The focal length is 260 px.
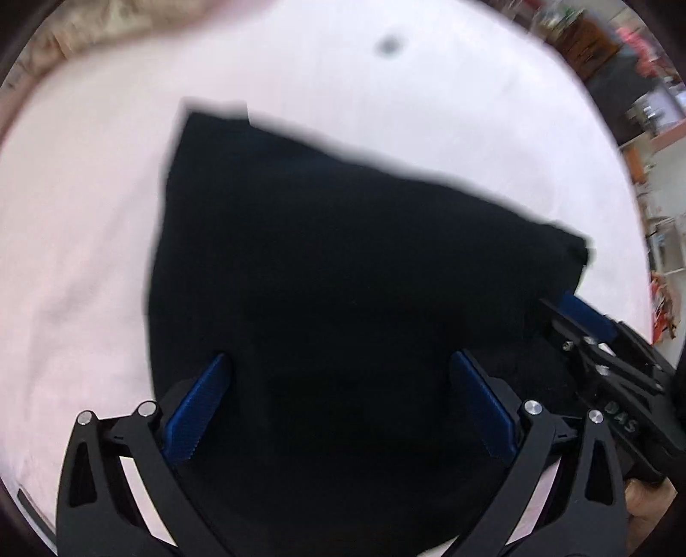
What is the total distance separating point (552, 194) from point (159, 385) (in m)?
0.346

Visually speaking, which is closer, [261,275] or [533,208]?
[261,275]

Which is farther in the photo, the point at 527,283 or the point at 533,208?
the point at 533,208

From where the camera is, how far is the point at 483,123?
0.180 metres

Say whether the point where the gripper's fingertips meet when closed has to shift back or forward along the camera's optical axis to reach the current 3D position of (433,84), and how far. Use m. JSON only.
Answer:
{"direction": "forward", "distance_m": 0.043}

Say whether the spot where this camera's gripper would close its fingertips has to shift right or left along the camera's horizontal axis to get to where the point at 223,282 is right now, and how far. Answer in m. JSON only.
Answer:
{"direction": "left", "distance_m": 0.052}

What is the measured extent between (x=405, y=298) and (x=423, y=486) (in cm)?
10.7

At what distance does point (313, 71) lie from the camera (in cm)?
14.4

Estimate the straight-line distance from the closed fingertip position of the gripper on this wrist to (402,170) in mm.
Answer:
106

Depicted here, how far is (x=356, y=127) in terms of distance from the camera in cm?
14.2

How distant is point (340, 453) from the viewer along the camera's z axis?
0.353 feet

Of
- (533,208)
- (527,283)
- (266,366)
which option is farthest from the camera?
(533,208)

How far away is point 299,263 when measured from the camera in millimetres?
113

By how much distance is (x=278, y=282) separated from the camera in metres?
0.110

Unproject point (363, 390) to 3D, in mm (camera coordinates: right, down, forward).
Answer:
(9, 49, 111)

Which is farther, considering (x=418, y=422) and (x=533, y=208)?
(x=533, y=208)

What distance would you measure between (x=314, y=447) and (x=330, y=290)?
75 millimetres

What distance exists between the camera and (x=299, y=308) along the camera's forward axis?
110 mm

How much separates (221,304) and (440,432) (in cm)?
12.5

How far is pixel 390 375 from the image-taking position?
11.4 centimetres

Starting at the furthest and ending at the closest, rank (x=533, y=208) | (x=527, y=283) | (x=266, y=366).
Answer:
(x=533, y=208), (x=527, y=283), (x=266, y=366)

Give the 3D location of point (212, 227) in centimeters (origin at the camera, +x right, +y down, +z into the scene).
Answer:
(-6.0, -2.4, 11.0)

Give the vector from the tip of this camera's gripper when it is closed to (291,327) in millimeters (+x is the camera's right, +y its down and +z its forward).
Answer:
(-21, -15, -22)

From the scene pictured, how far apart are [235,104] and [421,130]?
0.123m

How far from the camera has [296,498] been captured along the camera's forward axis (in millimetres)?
98

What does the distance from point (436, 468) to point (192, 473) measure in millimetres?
131

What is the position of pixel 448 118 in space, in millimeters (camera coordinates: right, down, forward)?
(83, -127, 167)
